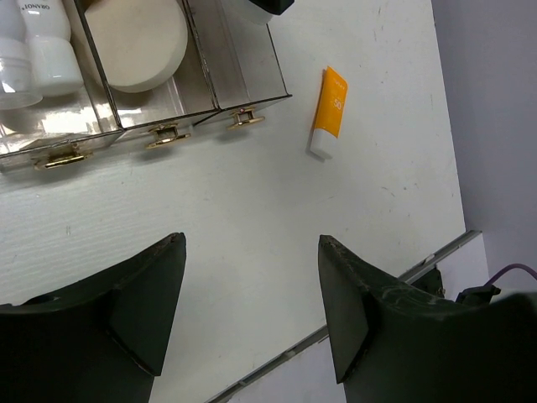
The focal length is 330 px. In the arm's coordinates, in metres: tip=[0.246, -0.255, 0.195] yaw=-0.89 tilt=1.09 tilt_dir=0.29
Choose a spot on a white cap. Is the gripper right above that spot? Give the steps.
White cap: pixel (56, 70)
Going straight down, the gripper lands at: (137, 235)
Offset right in the picture ≈ -0.071 m
Offset up in the picture ≈ 0.114 m
Picture right, in the arm's axes = (cos(yaw), sin(yaw)) = (cos(-0.89), sin(-0.89)) = (0.629, -0.777)
Picture up, in the arm's axes = (-sin(yaw), cos(yaw)) = (0.777, 0.629)
Move = offset right × picture right + offset up × picture up = -0.071 × (0.629, -0.777) + 0.114 × (0.777, 0.629) = (0.044, 0.127) m
Target = tip + move = (0.246, -0.255) + (0.044, 0.127) = (0.290, -0.128) m
Distance to move = √(0.044² + 0.127²) = 0.134 m
Lined up (within 0.02 m)? 0.134 ≥ 0.02, so no
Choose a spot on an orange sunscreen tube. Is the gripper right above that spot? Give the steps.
Orange sunscreen tube: pixel (331, 107)
Going straight down, the gripper lands at: (137, 235)
Offset right in the picture ≈ 0.221 m
Offset up in the picture ≈ 0.159 m
Picture right, in the arm's axes = (cos(yaw), sin(yaw)) = (cos(-0.89), sin(-0.89)) = (0.629, -0.777)
Picture up, in the arm's axes = (-sin(yaw), cos(yaw)) = (0.777, 0.629)
Move = offset right × picture right + offset up × picture up = 0.221 × (0.629, -0.777) + 0.159 × (0.777, 0.629) = (0.263, -0.072) m
Target = tip + move = (0.246, -0.255) + (0.263, -0.072) = (0.509, -0.327) m
Distance to move = √(0.263² + (-0.072)²) = 0.273 m
Lined up (within 0.02 m)? 0.273 ≥ 0.02, so no
